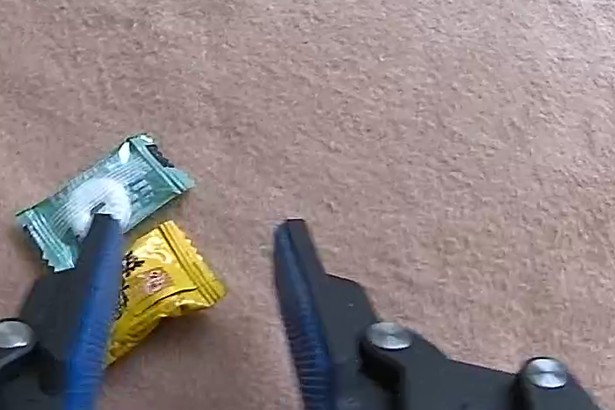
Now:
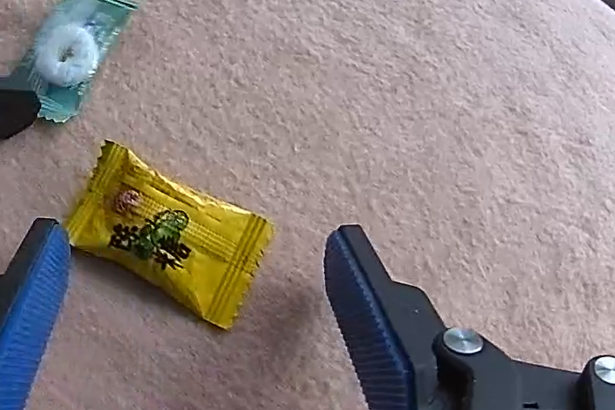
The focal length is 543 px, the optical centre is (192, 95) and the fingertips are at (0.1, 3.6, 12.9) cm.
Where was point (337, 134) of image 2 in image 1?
[409, 39]
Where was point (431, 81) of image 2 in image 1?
out of view
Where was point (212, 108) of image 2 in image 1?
[303, 44]
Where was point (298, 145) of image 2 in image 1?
[382, 55]
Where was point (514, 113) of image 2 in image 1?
out of view
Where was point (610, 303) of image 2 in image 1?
out of view
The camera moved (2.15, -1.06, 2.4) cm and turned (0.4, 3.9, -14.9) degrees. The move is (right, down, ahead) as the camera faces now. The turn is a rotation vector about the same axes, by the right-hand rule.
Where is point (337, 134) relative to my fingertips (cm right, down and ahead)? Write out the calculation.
Match in image 1: (409, 39)
Lens distortion: large, but it has little effect on this depth
Corrected for the turn = (409, 39) rotated by (-0.4, -3.9, 14.9) degrees = (374, 96)
Parallax in y = 96 - 134 = -38 px
Pixels from centre = 96 - 95 = 1 px
Depth = (focal length × move down - pixels from centre × move ahead) / parallax = (543 × (-1.06) - 1 × 2.4) / (-38) = (-575.58 - 2.4) / (-38) = -577.98 / (-38) = 15.2 cm
Right of the camera = (x - centre x) × depth / focal length = (337 - 192) × 15.2 / 543 = 4.1 cm
Down from the camera = (y - centre y) × depth / focal length = (134 - 95) × 15.2 / 543 = 1.1 cm
From the fingertips = (right, down, depth) - fingertips = (4.1, 1.1, 15.2) - (0.1, 3.6, 12.9) = (4.0, -2.5, 2.3) cm
If I closed now, would that point be between the fingertips? no
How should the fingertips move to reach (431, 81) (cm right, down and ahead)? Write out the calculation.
Match in image 1: out of view, so can't triangulate
Depth ≈ 16.0 cm
Right of the camera ≈ 7.6 cm
Down from the camera ≈ -0.4 cm
From the fingertips = (right, down, depth) - fingertips = (7.6, -0.4, 16.0) - (0.1, 3.6, 12.9) = (7.5, -4.0, 3.1) cm
If I closed now, would that point be between the fingertips? no
